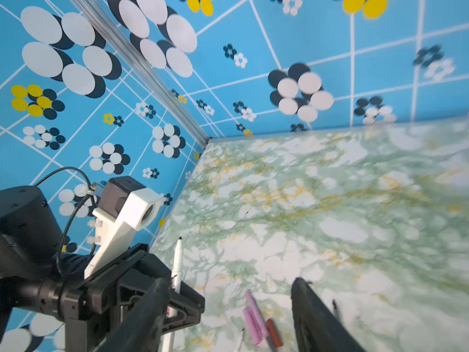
[request] Suppose the white-barrelled pen at pixel <177, 266> is slid to the right in the camera's view while the gripper stays still. Relative to the gripper, is the white-barrelled pen at pixel <177, 266> moving away from it or toward it?
[reply] toward it
[request] From this camera angle, which side of the white-barrelled pen at pixel <177, 266> should you search to find the pink pen at pixel <252, 327>: right or left?
[reply] right
[request] Would a line sliding down from the top of the photo reach the white-barrelled pen at pixel <177, 266> before the pink pen at pixel <252, 327>?
[reply] yes
[request] Measuring distance in pixels from the image's bottom edge, which of the pink pen at pixel <252, 327> or the white-barrelled pen at pixel <177, 266> is closer?
[reply] the pink pen
